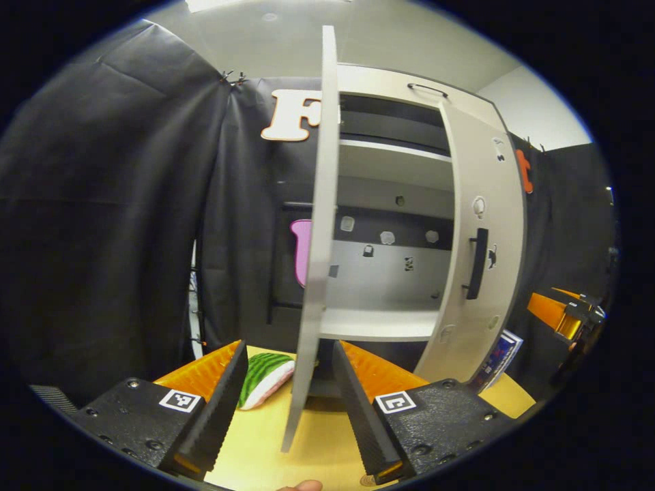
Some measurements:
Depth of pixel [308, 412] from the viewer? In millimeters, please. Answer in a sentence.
From the lens, pixel [308, 412] is about 408 millimeters away.

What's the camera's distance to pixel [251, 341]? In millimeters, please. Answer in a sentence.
The estimated depth of pixel [251, 341] from the camera is 815 millimeters.

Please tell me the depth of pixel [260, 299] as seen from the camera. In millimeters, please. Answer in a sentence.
The distance between the lens and pixel [260, 299] is 788 millimeters.

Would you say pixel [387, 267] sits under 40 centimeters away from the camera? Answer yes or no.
no

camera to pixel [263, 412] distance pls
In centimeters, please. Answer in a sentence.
In camera coordinates, pixel [263, 412] has a depth of 38.8 centimeters.

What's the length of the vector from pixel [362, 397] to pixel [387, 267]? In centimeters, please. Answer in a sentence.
A straight line from pixel [362, 397] to pixel [387, 267] would be 63.8 centimeters long.

